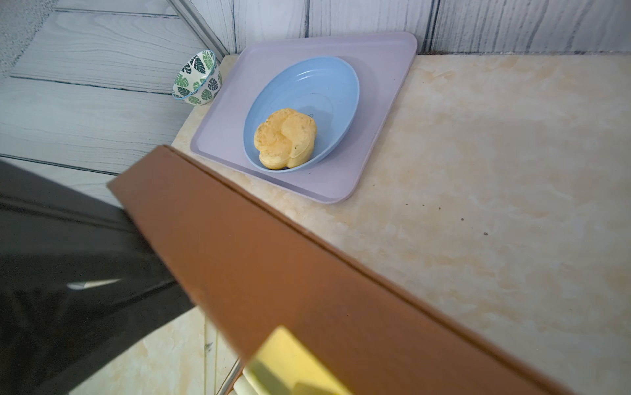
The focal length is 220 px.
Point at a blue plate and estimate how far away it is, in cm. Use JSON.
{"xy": [316, 87], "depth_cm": 35.8}
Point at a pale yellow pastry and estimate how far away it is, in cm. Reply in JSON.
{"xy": [286, 135], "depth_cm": 31.0}
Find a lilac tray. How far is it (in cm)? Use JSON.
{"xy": [380, 55], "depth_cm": 33.1}
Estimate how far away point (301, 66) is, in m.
0.367
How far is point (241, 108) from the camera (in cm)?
43.6
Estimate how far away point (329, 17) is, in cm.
36.1
